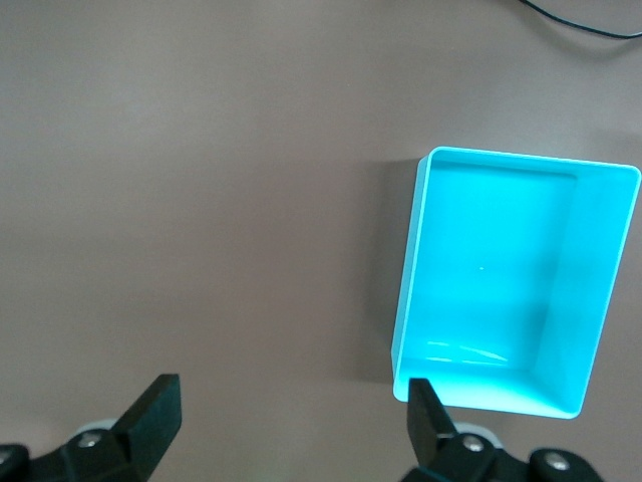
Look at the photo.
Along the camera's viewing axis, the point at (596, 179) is 0.494 meters out.
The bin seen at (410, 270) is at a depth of 0.486 meters.
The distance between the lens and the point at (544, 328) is 0.576 meters.
